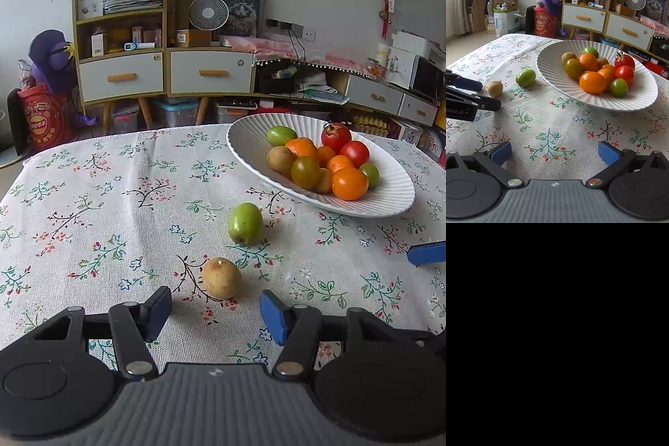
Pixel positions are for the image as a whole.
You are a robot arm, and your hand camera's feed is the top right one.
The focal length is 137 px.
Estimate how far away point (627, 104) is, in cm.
15.6
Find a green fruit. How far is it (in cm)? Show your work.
Pixel: (526, 78)
Edges: (517, 83), (535, 73)
Span in pixels = sqrt((535 - 517)^2 + (83 - 73)^2) = 21 px
Physical span ≈ 3.4 cm
Distance = focal length * physical span / span in pixels = 137 * 3.4 / 21 = 22.2 cm
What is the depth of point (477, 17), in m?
1.439
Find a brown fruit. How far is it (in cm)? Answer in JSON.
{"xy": [495, 89], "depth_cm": 19.3}
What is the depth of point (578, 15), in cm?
90.2
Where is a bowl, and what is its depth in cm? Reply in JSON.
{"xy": [556, 78], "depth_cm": 18.6}
